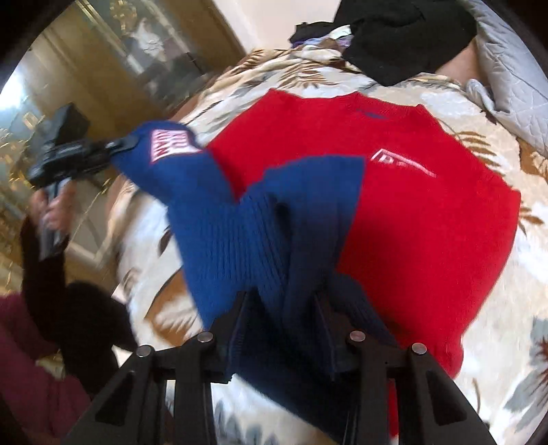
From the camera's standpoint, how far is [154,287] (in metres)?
0.219

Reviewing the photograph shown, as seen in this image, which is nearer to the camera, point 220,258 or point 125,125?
point 220,258

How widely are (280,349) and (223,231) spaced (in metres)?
0.079

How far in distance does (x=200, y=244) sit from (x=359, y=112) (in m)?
0.252

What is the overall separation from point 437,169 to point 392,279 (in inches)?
4.78

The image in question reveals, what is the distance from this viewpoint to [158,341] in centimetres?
18.1

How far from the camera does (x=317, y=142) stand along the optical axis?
0.222 m

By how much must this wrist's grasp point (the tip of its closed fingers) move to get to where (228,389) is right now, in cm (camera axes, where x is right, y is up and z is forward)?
(-4.1, -8.3, 0.7)

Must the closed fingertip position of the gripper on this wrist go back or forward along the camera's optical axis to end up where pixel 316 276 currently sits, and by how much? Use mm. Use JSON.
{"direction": "back", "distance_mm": 20}

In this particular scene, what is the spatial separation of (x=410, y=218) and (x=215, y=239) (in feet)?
0.477

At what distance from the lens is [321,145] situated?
21.8 centimetres

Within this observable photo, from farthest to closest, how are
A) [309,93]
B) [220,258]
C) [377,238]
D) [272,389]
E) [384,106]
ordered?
[309,93], [384,106], [377,238], [220,258], [272,389]

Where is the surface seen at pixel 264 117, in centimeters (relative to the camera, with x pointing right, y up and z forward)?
(-2.0, 18.1, 27.1)

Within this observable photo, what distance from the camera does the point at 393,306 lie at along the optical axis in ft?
0.399

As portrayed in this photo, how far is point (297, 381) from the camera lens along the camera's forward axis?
9.1cm

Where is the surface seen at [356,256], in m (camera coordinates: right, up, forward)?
(0.057, -0.011, 0.147)

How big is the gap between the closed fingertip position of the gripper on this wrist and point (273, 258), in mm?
32

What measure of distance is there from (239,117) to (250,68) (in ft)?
1.357

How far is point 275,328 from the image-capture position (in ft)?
0.339

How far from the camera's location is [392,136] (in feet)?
0.614

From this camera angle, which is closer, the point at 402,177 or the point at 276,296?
the point at 276,296

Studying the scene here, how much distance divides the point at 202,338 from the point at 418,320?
5.11 inches

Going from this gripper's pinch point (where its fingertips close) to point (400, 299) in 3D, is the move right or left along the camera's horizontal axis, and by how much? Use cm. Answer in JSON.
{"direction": "right", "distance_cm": 8.2}

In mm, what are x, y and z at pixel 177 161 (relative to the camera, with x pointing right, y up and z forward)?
(-108, 86, 196)

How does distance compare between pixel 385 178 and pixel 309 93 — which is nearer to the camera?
pixel 385 178

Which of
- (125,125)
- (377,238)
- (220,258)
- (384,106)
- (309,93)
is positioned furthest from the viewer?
(125,125)

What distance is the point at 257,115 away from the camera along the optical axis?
0.274m
